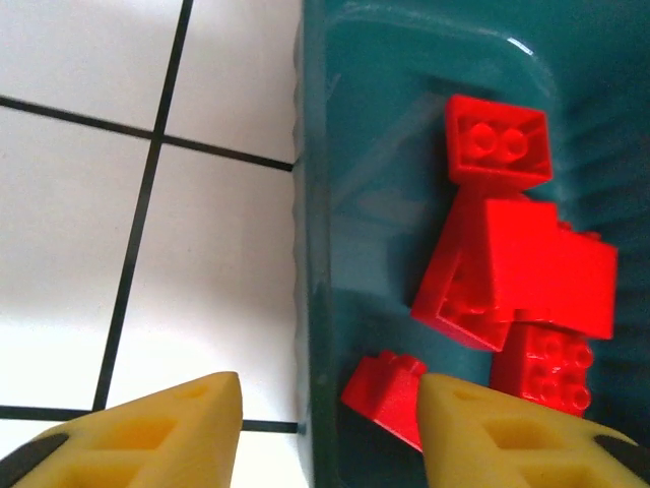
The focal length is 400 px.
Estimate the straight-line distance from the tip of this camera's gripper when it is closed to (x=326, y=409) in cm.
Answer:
0.5

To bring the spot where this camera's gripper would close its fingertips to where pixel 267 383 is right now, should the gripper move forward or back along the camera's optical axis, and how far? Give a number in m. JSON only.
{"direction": "forward", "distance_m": 0.055}

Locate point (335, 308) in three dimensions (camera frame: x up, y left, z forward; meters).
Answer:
(-0.024, -0.005, 0.156)

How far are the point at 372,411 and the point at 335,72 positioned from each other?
13.6 cm

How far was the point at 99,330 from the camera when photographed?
0.444ft

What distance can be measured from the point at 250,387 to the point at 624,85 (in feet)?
0.685

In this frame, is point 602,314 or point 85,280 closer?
point 85,280

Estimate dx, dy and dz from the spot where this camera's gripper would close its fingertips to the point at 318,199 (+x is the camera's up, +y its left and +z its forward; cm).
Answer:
(4.5, 0.3, 0.4)

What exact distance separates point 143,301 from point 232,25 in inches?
4.64

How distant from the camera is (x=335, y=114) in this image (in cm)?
17.0

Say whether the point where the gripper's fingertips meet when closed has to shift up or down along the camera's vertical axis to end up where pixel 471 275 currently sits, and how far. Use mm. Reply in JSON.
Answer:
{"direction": "up", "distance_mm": 24}

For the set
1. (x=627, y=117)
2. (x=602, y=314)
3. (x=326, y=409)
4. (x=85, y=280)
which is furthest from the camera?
(x=627, y=117)

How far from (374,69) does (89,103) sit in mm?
117

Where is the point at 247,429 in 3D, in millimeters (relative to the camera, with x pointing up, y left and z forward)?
(-66, 27, 144)

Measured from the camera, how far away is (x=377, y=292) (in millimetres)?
163

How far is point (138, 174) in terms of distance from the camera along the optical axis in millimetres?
147

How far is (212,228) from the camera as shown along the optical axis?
15.2cm

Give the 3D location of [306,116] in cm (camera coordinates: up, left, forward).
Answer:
(3.3, 0.4, 10.1)

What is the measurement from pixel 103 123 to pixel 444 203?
0.142 metres

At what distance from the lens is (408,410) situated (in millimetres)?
130

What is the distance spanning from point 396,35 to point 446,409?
0.170 m

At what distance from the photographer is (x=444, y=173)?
0.183 meters

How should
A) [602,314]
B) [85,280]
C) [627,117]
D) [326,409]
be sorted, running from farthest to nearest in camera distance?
[627,117] → [602,314] → [85,280] → [326,409]

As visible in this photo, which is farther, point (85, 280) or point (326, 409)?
point (85, 280)

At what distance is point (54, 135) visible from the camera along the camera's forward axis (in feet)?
0.462

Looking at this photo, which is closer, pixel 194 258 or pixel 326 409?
pixel 326 409

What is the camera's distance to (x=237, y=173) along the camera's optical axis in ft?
0.520
